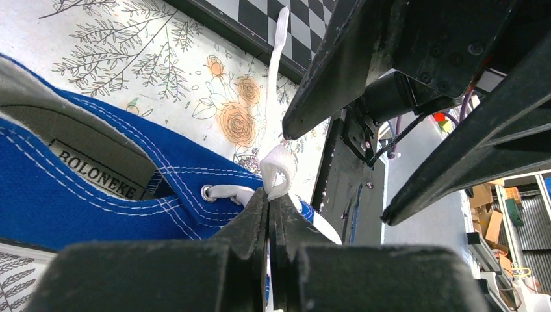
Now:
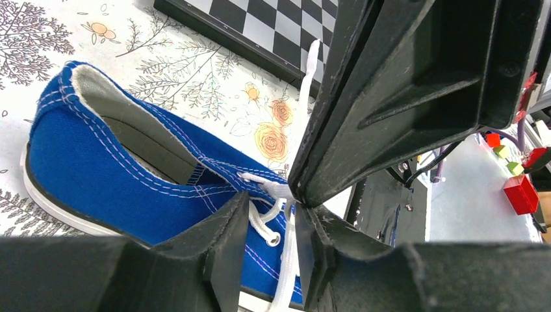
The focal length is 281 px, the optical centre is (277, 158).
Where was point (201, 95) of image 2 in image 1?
[156, 71]
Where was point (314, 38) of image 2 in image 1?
[282, 5]
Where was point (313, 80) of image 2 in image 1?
[282, 55]
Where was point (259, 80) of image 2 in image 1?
[223, 52]
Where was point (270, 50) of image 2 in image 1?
[235, 18]
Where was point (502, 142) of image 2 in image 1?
[446, 118]
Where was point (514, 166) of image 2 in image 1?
hidden
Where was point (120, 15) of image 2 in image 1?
out of view
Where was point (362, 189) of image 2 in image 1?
[328, 169]
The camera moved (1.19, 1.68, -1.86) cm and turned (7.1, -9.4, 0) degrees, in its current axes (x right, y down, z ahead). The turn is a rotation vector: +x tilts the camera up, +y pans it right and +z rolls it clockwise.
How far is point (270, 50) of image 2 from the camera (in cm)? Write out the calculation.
Match in image 1: (235, 18)
Lens distortion: small
With the camera's turn undone = (235, 18) rotated by (-7.1, 9.4, 0) degrees = (282, 60)
Shift in x = 282 − 270 = 12 px
Pixels from centre = 282 − 277 = 5 px
Depth = (focal length × move right − pixels from centre × move ahead) ÷ shift = (281 × 1.19 − 5 × (-1.86)) ÷ 12 = (334.39 − (-9.3)) ÷ 12 = 343.69 ÷ 12 = 28.6 cm
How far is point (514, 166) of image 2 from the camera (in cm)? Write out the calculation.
Match in image 1: hidden, so can't triangulate
Estimated depth ≈ 72.8 cm
